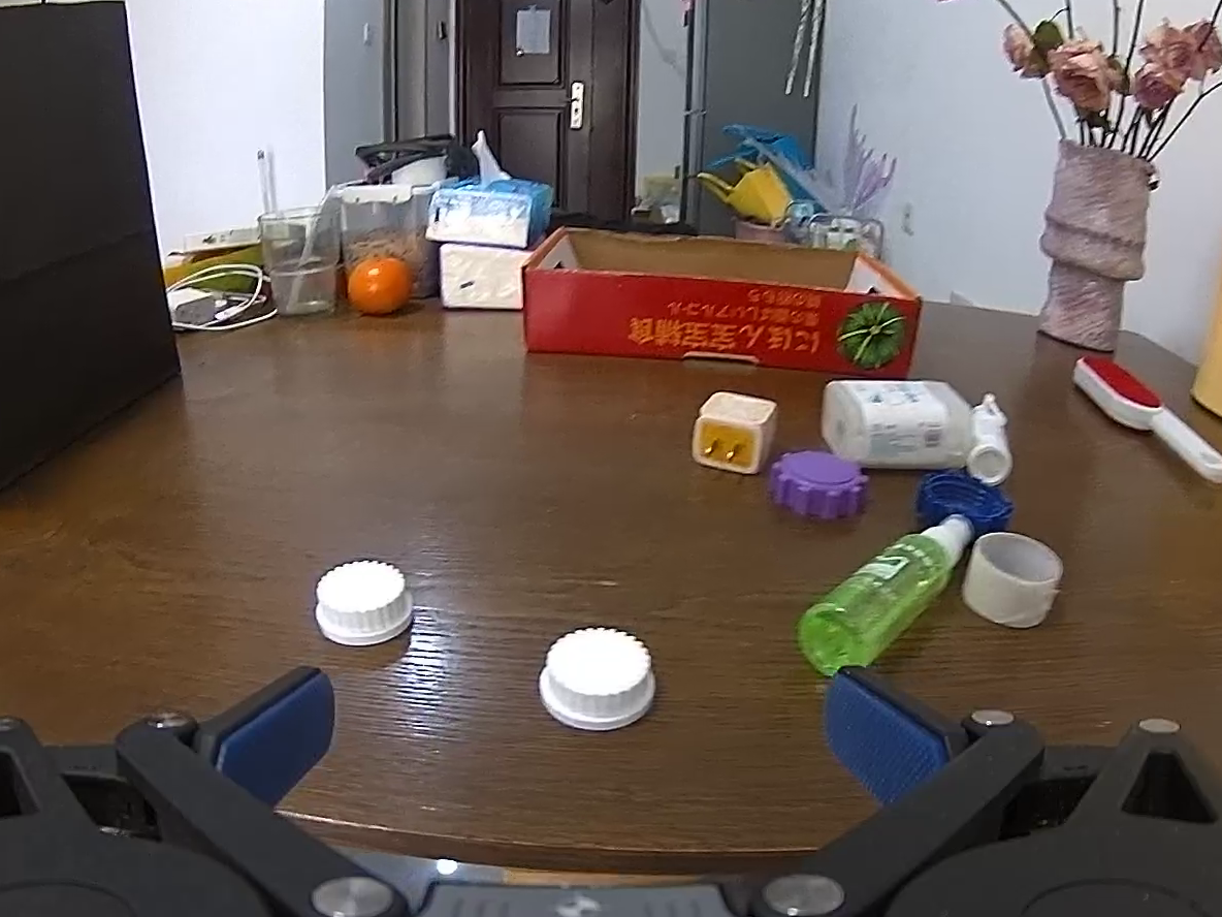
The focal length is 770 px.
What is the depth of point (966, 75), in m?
1.547
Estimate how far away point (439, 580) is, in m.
0.343
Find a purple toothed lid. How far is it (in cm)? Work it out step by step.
Position in the image: (823, 486)
Opposite edges: (770, 477), (864, 492)
Size in the image = √((864 − 770)² + (492 − 477)²) = 95 px
Real size ≈ 5.2 cm
Depth = focal length × real size / size in the image = 770 × 5.2 / 95 = 42.1 cm
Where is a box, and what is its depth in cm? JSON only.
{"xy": [766, 305], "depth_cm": 59.4}
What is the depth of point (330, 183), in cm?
281.2
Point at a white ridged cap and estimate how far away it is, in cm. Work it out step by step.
Position in the image: (599, 672)
Opposite edges: (540, 679), (653, 679)
Size in the image = 653 − 540 = 113 px
Real size ≈ 4.0 cm
Depth = focal length × real size / size in the image = 770 × 4.0 / 113 = 27.3 cm
